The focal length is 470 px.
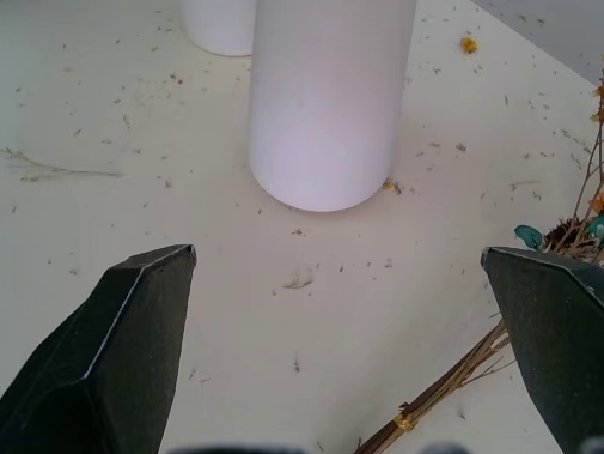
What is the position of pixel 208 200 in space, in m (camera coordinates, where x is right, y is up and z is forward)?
(-0.052, 0.015, 0.265)

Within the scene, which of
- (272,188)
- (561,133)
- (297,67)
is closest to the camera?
(297,67)

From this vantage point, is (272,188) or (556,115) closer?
(272,188)

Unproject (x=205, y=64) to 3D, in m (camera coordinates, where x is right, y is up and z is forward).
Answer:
(-0.067, 0.112, 0.322)

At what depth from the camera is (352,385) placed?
218 mm

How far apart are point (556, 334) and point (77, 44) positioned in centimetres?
35.0

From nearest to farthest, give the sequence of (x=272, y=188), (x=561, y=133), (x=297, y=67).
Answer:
1. (x=297, y=67)
2. (x=272, y=188)
3. (x=561, y=133)

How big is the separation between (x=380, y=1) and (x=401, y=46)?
0.028 meters

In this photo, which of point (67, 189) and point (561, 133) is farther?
point (561, 133)

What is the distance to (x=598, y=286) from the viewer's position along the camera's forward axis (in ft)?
0.234

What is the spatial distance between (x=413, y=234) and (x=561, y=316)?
190 millimetres

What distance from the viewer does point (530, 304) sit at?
8.6cm

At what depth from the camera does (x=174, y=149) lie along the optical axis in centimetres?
28.3

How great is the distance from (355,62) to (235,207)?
11.3 centimetres

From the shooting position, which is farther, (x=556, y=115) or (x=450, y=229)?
(x=556, y=115)

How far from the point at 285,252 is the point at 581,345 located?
0.187 meters

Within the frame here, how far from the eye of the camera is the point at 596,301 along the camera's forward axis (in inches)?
2.72

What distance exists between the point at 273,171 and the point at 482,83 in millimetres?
196

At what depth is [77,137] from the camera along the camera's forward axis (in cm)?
28.2

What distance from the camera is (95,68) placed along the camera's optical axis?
315mm

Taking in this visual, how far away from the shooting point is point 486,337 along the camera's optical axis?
0.224 m

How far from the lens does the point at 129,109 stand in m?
0.297

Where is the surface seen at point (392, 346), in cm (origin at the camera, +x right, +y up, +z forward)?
(4.4, -5.8, 22.9)
